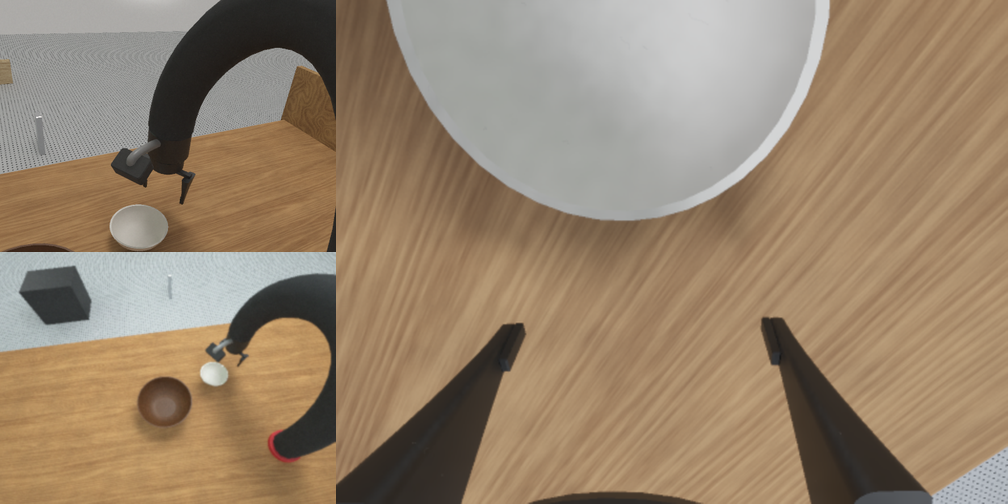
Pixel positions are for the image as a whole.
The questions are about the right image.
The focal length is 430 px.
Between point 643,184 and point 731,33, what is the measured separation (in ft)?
0.155

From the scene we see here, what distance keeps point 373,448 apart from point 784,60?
0.823 ft

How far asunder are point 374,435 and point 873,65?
262 mm

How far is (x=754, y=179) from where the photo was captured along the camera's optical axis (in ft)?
0.480

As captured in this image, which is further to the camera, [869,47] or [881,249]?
[881,249]

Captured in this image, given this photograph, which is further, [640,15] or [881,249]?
[881,249]

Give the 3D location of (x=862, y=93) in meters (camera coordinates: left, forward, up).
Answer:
(-0.059, 0.133, 0.048)

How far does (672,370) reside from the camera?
0.624 ft

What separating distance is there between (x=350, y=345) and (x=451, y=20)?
145 mm

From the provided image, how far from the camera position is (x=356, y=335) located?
0.584 ft

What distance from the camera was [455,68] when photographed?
0.359ft

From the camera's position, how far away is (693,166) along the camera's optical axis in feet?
0.406

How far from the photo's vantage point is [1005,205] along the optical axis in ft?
0.500

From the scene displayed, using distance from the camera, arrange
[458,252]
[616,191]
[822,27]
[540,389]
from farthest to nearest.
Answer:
[540,389]
[458,252]
[616,191]
[822,27]

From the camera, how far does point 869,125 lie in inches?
5.42

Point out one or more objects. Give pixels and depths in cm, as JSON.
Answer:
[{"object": "bowl", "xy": [613, 92], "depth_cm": 12.8}]

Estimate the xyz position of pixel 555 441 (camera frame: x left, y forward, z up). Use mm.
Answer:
(57, 213, -93)

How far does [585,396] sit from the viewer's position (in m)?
0.198
